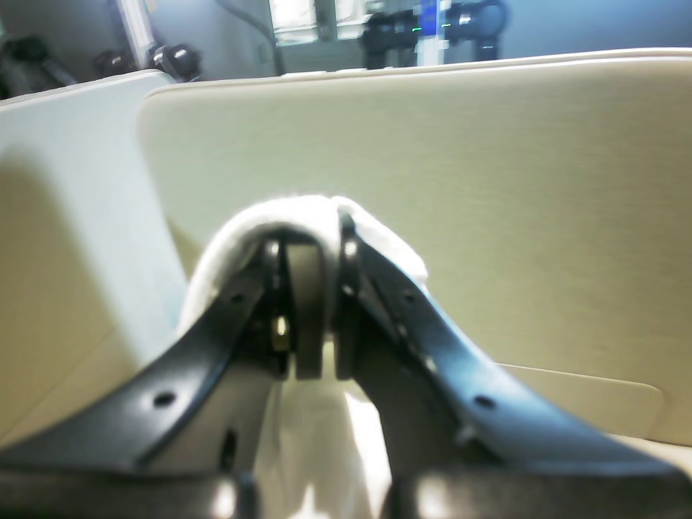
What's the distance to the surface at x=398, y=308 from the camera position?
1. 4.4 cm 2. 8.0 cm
2
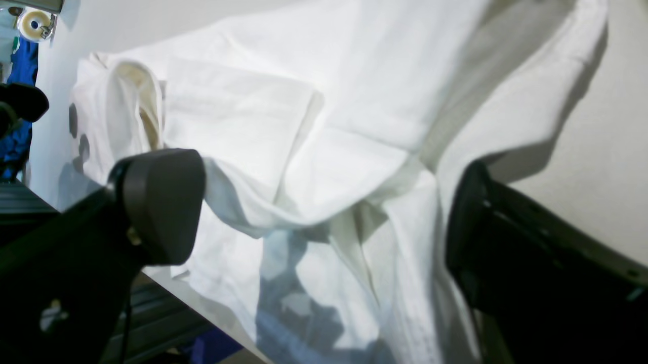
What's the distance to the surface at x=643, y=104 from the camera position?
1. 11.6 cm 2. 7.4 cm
2
